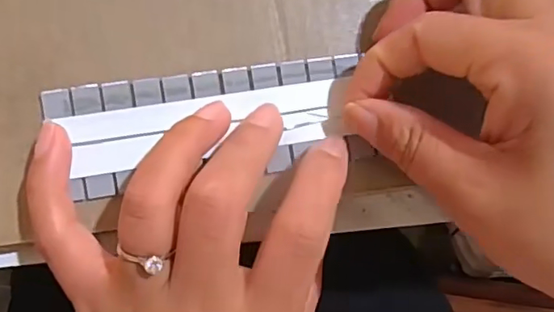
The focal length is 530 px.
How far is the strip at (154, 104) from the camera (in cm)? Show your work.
Opposite edges: (40, 108), (357, 64)
Physical size: about 11.7 cm
Size in the image = sqrt((357 - 40)^2 + (108 - 64)^2) = 320 px
Distance = focal length * physical size / size in the image = 530 * 11.7 / 320 = 19.4 cm
